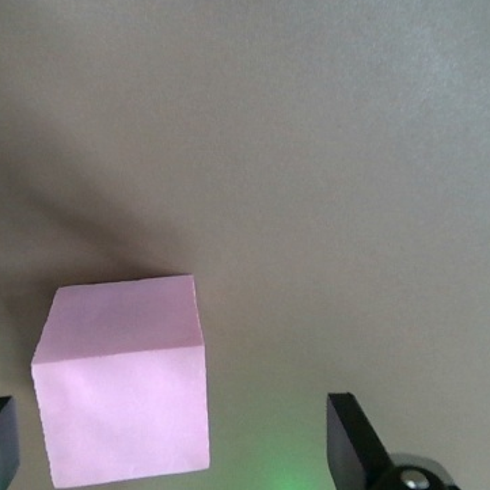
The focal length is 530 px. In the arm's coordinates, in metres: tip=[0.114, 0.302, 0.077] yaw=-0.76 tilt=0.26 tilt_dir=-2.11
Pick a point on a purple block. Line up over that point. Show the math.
Purple block: pixel (118, 360)
Spot straight below the gripper: (172, 337)
Offset right in the picture: about -0.019 m
Offset up in the picture: about -0.003 m
Picture right, in the arm's axes = (cos(yaw), sin(yaw)) = (cos(-0.76), sin(-0.76)) = (0.725, -0.689)
Picture up, in the arm's axes = (-sin(yaw), cos(yaw)) = (0.689, 0.725)
Move = offset right * picture right + offset up * picture up = -0.019 * (0.725, -0.689) + (-0.003) * (0.689, 0.725) = (-0.016, 0.011) m
New position = tip + move = (0.114, 0.302) + (-0.016, 0.011) = (0.098, 0.313) m
Length of the move = sqrt((-0.016)^2 + 0.011^2) = 0.019 m
Lined up already (within 0.02 m)? 0.019 < 0.02, so yes
